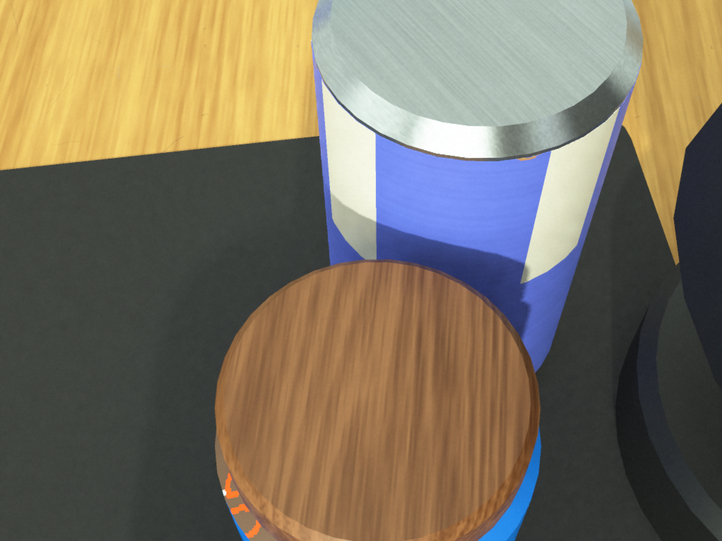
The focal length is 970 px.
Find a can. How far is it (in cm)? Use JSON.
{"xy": [473, 138], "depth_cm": 17.5}
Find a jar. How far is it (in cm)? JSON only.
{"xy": [377, 411], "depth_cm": 17.5}
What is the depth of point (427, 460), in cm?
17.0
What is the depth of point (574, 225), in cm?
21.1
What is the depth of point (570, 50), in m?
0.184
